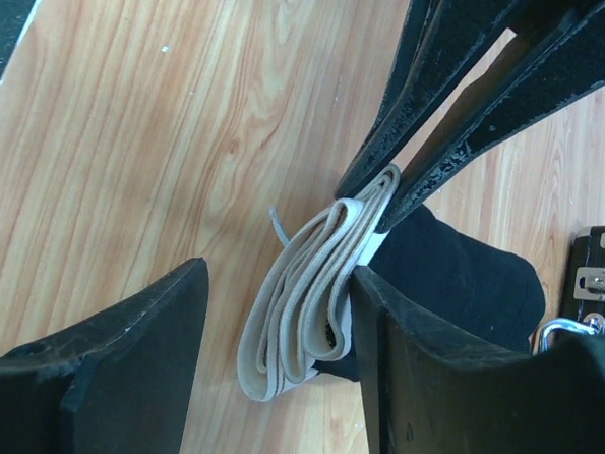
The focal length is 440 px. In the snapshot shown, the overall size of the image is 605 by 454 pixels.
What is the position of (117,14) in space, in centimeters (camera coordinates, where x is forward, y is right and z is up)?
(13.8, -6.0, 6.9)

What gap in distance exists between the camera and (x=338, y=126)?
0.663 feet

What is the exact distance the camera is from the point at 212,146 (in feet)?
0.521

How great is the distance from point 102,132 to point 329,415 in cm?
14.7

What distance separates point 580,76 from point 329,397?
154mm

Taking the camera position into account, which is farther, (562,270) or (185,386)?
(562,270)

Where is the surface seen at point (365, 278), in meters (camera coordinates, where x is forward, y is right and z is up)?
(0.125, 0.018, -0.015)

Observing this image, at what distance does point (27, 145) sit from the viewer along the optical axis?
4.74 inches

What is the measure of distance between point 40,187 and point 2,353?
0.046 m

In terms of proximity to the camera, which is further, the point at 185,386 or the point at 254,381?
the point at 254,381

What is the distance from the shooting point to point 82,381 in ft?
0.213

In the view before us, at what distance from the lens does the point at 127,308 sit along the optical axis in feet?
0.332

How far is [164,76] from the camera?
148mm

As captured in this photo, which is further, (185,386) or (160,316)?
(185,386)

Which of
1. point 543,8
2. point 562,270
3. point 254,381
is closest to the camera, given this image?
point 543,8

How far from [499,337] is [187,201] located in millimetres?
196

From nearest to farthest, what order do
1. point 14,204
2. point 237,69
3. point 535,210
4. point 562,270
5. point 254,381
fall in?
point 14,204 → point 254,381 → point 237,69 → point 535,210 → point 562,270

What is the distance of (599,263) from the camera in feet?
1.156

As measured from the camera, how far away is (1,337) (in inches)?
4.54

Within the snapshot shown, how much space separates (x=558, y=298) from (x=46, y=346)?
1.272 feet

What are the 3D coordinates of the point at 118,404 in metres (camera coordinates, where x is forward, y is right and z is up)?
(0.077, -0.033, -0.032)

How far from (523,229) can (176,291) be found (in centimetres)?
28.9

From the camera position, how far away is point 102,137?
134mm
